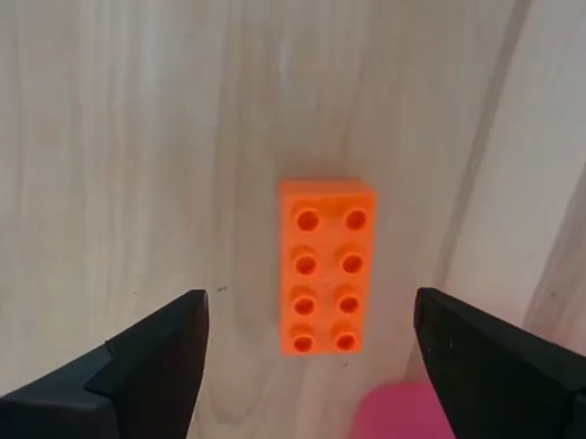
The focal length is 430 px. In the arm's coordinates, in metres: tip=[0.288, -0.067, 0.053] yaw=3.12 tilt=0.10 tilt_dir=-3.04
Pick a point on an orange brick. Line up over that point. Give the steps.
Orange brick: pixel (327, 267)
Where the gripper would land: (290, 260)
Error right in the picture ≈ 0.012 m
Error up in the picture ≈ -0.004 m
Picture right, in the arm's axes = (cos(yaw), sin(yaw)) = (cos(3.12), sin(3.12)) = (-1.000, 0.022)
Picture up, in the arm's axes = (-sin(yaw), cos(yaw)) = (-0.022, -1.000)
Move = error right × picture right + error up × picture up = 0.012 × (-1.000, 0.022) + (-0.004) × (-0.022, -1.000) = (-0.012, 0.004) m
New position = tip + move = (0.288, -0.067) + (-0.012, 0.004) = (0.276, -0.063) m
Distance to move = √((-0.012)² + 0.004²) = 0.013 m
Lined up before the move (within 0.02 m)? 0.013 < 0.02, so yes
